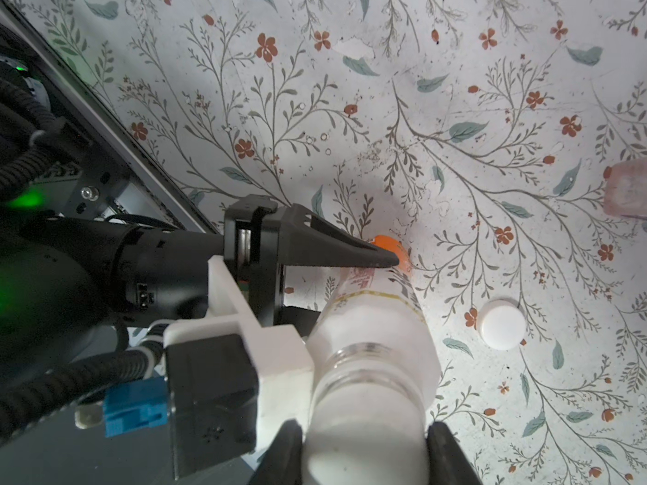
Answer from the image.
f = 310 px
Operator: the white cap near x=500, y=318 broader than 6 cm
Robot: No.
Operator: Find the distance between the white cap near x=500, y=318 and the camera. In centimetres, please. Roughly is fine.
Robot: 27 cm.
